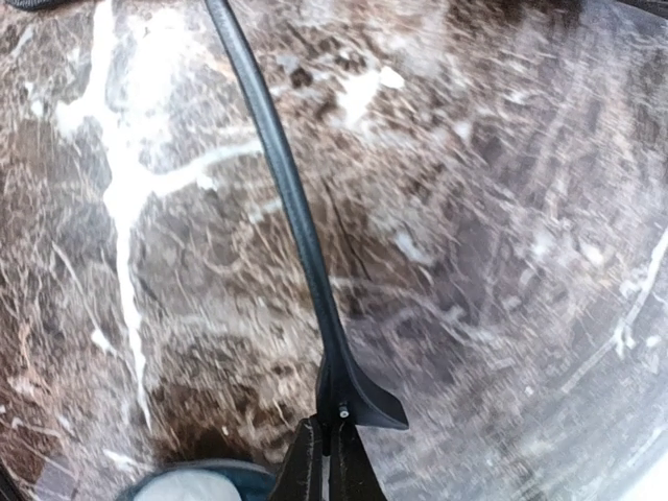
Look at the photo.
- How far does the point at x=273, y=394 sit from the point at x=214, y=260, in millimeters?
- approximately 56 mm
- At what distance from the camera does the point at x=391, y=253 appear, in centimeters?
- approximately 10.3 cm
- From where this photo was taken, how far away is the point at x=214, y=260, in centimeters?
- approximately 9.9 cm
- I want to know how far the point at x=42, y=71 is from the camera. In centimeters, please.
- approximately 7.0 cm
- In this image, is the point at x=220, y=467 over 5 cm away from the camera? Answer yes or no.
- yes
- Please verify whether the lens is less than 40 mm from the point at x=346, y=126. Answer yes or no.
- no
